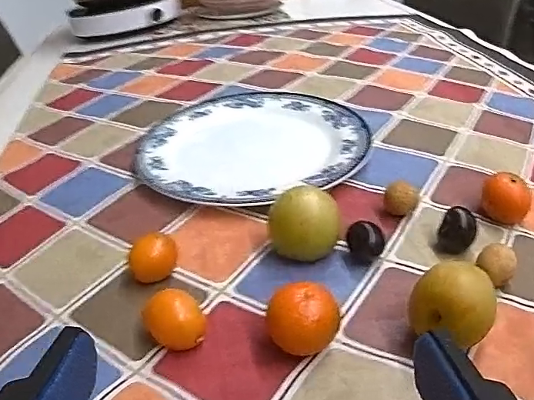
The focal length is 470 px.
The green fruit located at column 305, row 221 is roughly 5 centimeters across.
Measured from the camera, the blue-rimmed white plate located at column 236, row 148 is 44 centimeters away.
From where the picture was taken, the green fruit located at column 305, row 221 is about 29 centimeters away.
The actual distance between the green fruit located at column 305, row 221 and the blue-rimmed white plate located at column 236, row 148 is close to 17 centimeters.
